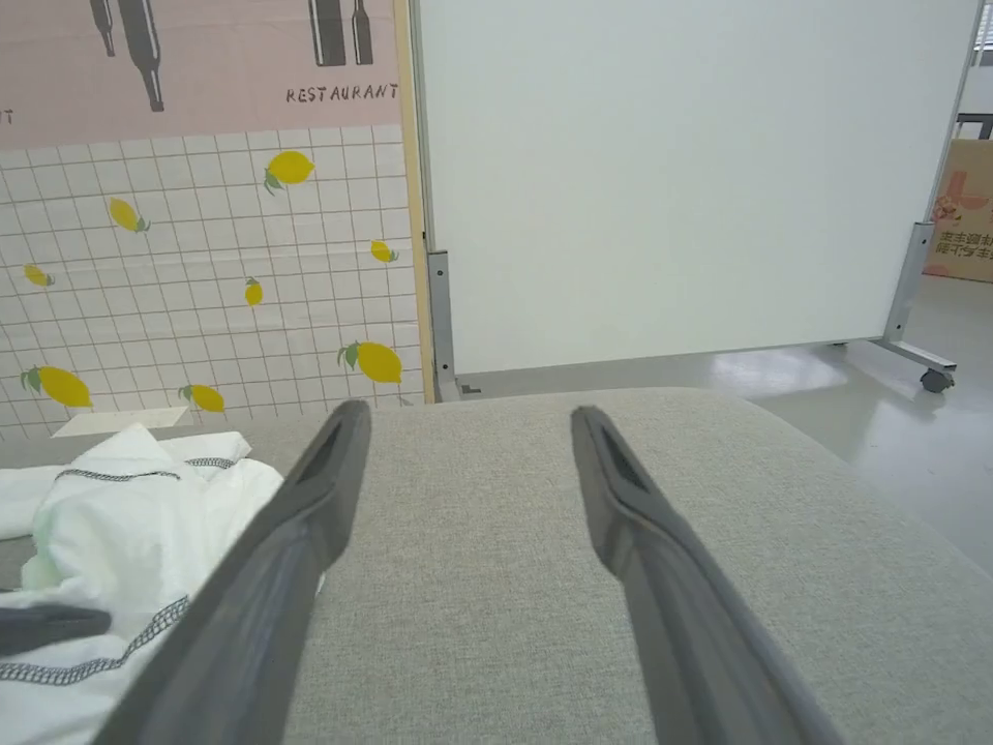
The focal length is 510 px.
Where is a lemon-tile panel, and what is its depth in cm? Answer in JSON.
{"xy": [152, 269], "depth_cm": 88.5}
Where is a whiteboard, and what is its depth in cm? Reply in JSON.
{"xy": [670, 177], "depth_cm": 107.1}
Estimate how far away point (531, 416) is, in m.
0.46
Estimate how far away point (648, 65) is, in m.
0.98
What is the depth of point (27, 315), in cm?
89.9
